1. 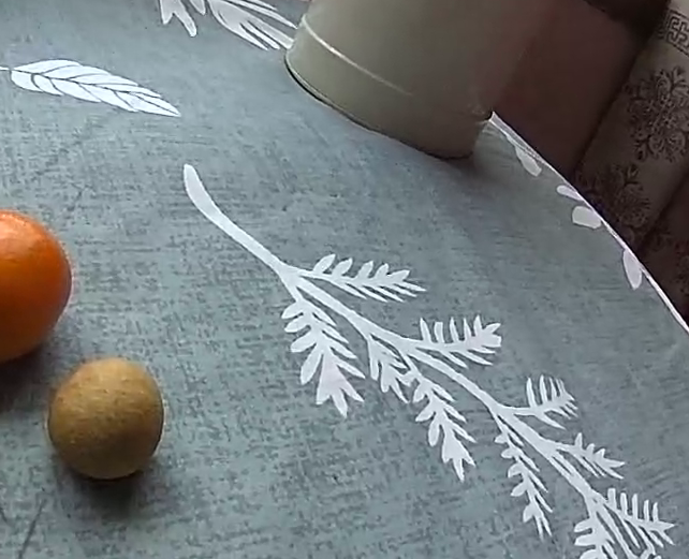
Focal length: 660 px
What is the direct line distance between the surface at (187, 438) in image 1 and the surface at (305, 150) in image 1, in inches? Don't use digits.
Six inches.
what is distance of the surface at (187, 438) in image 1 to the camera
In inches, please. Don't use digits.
Six inches.
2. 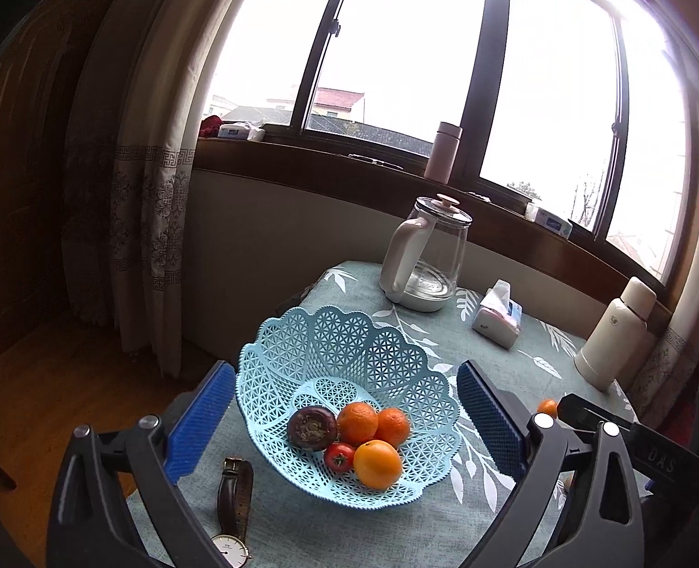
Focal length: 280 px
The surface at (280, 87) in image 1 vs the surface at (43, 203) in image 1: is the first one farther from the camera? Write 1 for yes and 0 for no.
1
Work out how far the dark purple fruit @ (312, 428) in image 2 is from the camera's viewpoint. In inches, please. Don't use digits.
Eight inches.
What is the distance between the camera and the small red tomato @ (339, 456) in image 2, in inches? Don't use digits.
Eight inches.
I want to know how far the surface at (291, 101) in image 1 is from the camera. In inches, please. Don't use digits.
Thirteen inches.
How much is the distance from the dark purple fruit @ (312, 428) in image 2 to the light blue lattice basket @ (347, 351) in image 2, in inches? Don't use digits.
Five inches.
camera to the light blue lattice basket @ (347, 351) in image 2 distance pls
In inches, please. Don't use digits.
Twelve inches.
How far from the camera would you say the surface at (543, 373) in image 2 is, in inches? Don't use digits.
Sixteen inches.
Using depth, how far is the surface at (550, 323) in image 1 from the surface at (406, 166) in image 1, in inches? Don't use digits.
Four inches.
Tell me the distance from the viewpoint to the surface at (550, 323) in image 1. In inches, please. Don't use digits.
Eleven inches.
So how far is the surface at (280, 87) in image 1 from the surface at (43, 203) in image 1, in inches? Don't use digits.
Seven inches.
